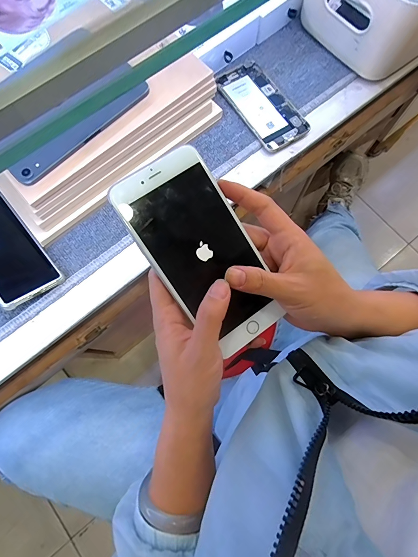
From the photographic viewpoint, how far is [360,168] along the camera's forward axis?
95.6 centimetres

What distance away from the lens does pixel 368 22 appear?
1.382ft

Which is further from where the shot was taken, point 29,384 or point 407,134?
point 407,134

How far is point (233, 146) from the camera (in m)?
0.456

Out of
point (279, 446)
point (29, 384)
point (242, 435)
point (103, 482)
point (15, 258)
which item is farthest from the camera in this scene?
point (15, 258)

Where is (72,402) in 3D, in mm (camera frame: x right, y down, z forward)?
(-191, 174, 436)

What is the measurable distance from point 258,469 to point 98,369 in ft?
3.078

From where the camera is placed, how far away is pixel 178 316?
23.8cm

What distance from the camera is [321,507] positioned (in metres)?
0.142

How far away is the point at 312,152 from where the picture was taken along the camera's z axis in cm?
54.0

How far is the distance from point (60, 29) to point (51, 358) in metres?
0.450

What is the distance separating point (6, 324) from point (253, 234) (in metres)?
0.337

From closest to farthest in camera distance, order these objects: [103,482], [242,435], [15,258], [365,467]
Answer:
[365,467] → [242,435] → [103,482] → [15,258]

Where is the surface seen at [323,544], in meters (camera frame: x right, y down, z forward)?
(0.047, 0.110, 0.129)

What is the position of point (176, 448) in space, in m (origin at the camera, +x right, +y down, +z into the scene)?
(-0.023, 0.122, 0.224)

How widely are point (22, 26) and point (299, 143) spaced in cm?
42.6

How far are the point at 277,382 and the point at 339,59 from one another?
52.1 cm

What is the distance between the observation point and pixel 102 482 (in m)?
0.374

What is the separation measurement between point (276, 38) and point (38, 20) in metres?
0.360

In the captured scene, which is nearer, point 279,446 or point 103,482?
point 279,446

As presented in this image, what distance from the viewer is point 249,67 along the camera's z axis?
1.603ft

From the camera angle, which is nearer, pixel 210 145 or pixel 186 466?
pixel 186 466

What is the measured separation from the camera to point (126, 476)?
1.228ft
